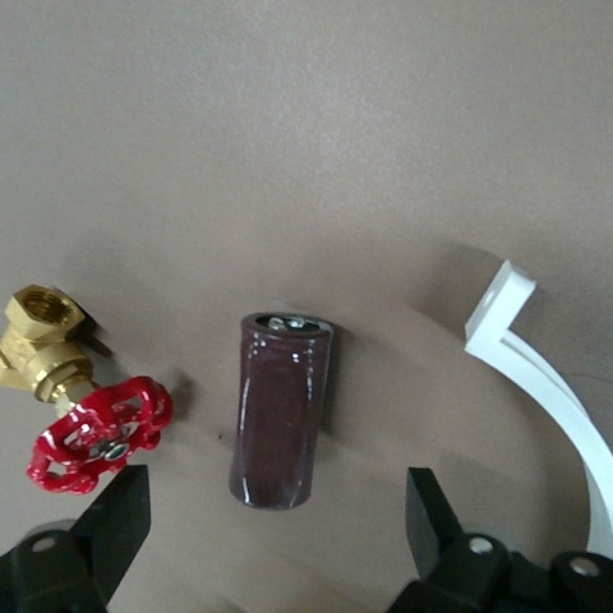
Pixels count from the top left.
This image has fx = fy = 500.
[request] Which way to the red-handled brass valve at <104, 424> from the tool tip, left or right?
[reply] left
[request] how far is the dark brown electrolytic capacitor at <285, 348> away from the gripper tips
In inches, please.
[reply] 2.0
